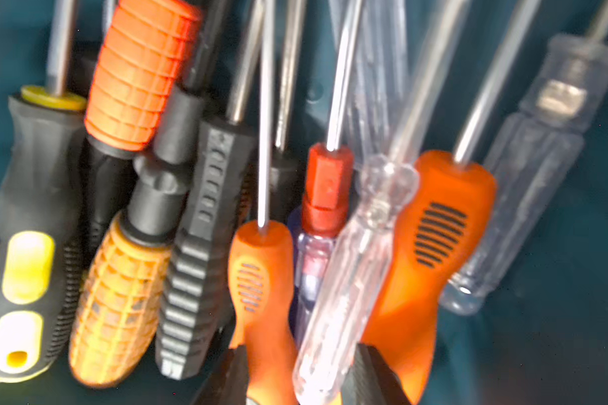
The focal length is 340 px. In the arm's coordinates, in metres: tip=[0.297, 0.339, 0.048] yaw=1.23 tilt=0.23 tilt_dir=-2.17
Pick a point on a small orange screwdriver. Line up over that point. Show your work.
Small orange screwdriver: at (259, 283)
Where the gripper would land: (306, 363)
Offset right in the picture ≈ -0.012 m
Offset up in the picture ≈ 0.025 m
Picture right, in the arm's axes = (cos(yaw), sin(yaw)) = (cos(1.23), sin(1.23)) = (0.334, 0.942)
Picture up, in the arm's axes = (-sin(yaw), cos(yaw)) = (-0.942, 0.334)
Move = offset right × picture right + offset up × picture up = -0.012 × (0.334, 0.942) + 0.025 × (-0.942, 0.334) = (-0.028, -0.003) m
Target = tip + move = (0.297, 0.339) + (-0.028, -0.003) = (0.269, 0.336) m
Length of the move = √((-0.028)² + (-0.003)²) = 0.028 m
Lined up before the move (within 0.02 m)? 0.028 ≥ 0.02, so no
